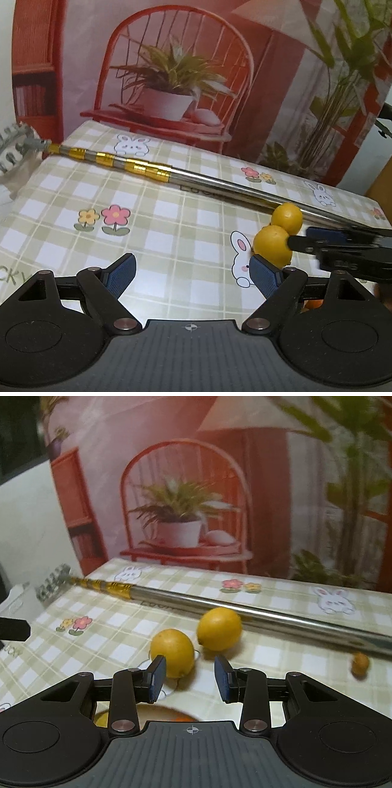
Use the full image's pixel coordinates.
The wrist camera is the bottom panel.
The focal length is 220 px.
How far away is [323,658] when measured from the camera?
10.13 inches

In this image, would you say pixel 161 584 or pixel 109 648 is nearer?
pixel 109 648

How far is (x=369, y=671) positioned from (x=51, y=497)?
1.500 m

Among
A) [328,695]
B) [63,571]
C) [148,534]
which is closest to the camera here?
[328,695]

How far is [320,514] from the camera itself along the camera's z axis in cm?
50.4

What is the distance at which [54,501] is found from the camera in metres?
1.053

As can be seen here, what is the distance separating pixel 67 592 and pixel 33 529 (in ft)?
3.151

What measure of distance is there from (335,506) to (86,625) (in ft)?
2.113

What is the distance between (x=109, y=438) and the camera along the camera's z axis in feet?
1.828

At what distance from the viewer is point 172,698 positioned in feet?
0.806

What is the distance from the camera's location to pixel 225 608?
29.7 cm

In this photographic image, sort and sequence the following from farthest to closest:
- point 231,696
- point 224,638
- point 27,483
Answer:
point 27,483 → point 224,638 → point 231,696

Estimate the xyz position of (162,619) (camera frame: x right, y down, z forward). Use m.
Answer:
(-0.058, 0.046, 0.377)

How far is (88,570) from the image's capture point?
90.5 cm

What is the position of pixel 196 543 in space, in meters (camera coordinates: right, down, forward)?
(0.002, -0.149, 0.687)

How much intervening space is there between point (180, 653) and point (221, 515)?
0.471 metres

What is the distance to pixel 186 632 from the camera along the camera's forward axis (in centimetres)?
34.2

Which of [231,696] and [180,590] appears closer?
[231,696]

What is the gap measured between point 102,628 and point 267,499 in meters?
0.501

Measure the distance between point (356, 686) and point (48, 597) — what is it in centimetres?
73.5

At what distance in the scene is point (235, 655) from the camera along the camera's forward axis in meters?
0.291

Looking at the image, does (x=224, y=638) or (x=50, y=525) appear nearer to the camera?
(x=224, y=638)

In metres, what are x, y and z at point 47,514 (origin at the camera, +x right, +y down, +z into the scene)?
(-0.879, -0.477, 1.076)
